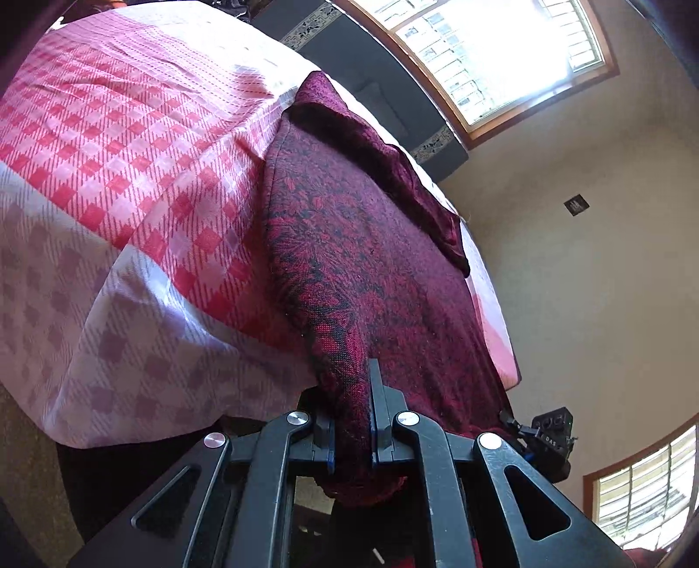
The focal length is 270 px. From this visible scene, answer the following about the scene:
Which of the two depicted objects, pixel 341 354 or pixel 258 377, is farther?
pixel 258 377

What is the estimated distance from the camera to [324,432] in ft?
0.26

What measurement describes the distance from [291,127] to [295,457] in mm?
254

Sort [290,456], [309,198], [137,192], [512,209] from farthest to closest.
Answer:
[512,209] → [309,198] → [137,192] → [290,456]

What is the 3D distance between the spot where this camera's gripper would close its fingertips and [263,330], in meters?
0.05

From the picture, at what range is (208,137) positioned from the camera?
14.6cm

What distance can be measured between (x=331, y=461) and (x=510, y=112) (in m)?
2.25

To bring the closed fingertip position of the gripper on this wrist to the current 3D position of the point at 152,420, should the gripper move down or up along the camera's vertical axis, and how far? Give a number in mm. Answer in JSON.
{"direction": "down", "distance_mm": 24}

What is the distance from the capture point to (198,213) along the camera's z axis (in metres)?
0.11

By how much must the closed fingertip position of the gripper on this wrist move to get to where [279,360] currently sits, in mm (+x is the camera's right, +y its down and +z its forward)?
(-41, 2, 22)

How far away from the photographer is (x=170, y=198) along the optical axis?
94 mm

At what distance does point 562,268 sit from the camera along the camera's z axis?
1463 millimetres

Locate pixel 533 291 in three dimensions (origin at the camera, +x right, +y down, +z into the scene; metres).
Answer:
(1.276, -0.048, 1.586)

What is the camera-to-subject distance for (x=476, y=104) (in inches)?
58.13

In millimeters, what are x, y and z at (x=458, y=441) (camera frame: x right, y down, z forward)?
(34, 46, 73)

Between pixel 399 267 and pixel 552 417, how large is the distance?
38.4 cm

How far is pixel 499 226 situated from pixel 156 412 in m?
2.38

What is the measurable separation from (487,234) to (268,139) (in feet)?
7.36

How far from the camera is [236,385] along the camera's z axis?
13.4 cm

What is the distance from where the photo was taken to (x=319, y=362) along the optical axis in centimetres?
9.3

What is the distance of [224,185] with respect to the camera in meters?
0.12

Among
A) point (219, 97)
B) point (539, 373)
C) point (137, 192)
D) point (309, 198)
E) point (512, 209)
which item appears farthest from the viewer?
point (512, 209)

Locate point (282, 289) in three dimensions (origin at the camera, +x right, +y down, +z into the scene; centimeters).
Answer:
(-2.7, -0.3, 10.7)

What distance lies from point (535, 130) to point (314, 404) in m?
2.31

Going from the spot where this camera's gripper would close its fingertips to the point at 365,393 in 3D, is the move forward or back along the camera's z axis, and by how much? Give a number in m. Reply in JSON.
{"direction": "back", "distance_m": 0.040}

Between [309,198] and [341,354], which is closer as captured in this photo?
[341,354]

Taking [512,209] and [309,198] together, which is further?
[512,209]
